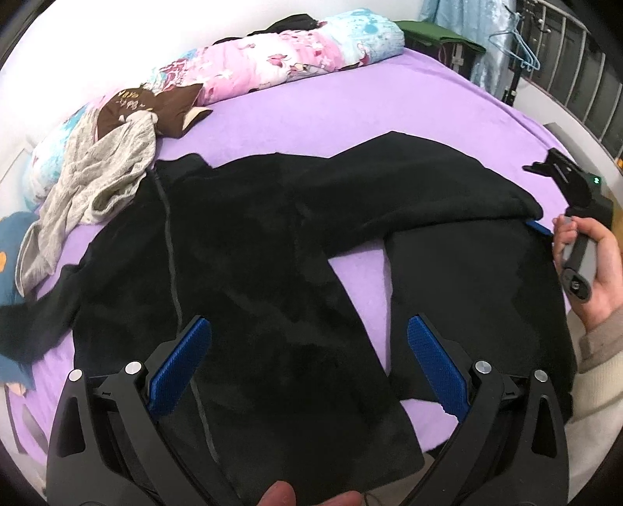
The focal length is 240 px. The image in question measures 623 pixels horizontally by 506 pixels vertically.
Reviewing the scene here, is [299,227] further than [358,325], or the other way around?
[299,227]

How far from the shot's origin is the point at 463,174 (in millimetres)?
305

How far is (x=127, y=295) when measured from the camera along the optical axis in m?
0.323

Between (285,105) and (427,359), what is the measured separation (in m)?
0.710

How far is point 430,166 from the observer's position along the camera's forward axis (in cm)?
31.6

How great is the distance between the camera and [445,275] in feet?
0.830

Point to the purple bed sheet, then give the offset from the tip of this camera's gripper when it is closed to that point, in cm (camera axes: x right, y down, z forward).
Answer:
[312,117], offset (1.2, -38.7, 41.7)

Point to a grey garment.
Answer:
[101, 175]

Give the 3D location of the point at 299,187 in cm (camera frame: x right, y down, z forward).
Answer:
(-1.3, -10.7, 37.5)

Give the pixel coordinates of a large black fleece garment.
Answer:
(249, 249)

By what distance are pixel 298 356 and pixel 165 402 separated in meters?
0.226

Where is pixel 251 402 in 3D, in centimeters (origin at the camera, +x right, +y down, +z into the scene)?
(-6.9, 18.2, 25.0)

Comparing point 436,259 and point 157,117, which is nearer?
point 436,259

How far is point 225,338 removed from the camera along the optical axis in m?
0.290

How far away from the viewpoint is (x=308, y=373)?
265 millimetres

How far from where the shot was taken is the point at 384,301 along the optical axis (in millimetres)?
302

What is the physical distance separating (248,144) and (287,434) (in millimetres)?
565

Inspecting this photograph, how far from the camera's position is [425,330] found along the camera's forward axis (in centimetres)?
9.3

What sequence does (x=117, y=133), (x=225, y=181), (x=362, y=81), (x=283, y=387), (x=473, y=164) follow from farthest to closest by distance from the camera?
(x=362, y=81) > (x=117, y=133) > (x=225, y=181) > (x=473, y=164) > (x=283, y=387)

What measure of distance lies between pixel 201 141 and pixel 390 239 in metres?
0.558
